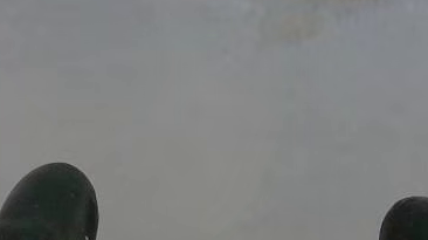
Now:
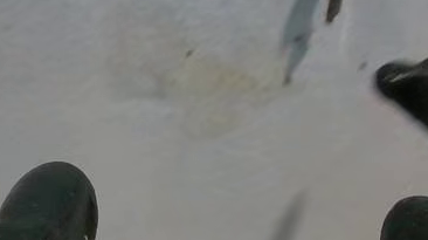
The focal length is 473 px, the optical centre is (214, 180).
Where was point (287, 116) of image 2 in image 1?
[371, 30]
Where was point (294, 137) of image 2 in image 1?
[375, 55]
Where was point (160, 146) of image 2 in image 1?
[237, 45]
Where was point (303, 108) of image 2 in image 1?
[390, 23]
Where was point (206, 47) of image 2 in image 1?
out of view
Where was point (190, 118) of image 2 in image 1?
[270, 18]
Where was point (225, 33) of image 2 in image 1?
out of view
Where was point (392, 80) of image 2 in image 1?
moved
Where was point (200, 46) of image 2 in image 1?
out of view
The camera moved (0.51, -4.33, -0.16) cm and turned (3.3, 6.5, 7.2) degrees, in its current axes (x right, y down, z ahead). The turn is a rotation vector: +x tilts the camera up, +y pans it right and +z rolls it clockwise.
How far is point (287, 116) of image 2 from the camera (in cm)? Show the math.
Match in image 1: (371, 30)
Lens distortion: small
Corrected for the turn = (371, 30) rotated by (-3.3, -6.5, -7.2) degrees = (294, 49)
Shift in y = 49 − 116 = -67 px
Pixels from centre = 49 − 180 = -131 px
Depth = (focal length × move down − pixels from centre × move ahead) ÷ shift = (473 × (-4.33) − (-131) × (-0.16)) ÷ (-67) = (-2048.09 − 20.96) ÷ (-67) = -2069.05 ÷ (-67) = 30.9 cm
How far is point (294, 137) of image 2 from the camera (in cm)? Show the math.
Match in image 1: (375, 55)
Lens distortion: small
Corrected for the turn = (375, 55) rotated by (-3.3, -6.5, -7.2) degrees = (301, 72)
Shift in y = 72 − 137 = -65 px
Pixels from centre = 72 − 180 = -108 px
Depth = (focal length × move down − pixels from centre × move ahead) ÷ shift = (473 × (-4.33) − (-108) × (-0.16)) ÷ (-65) = (-2048.09 − 17.28) ÷ (-65) = -2065.37 ÷ (-65) = 31.8 cm
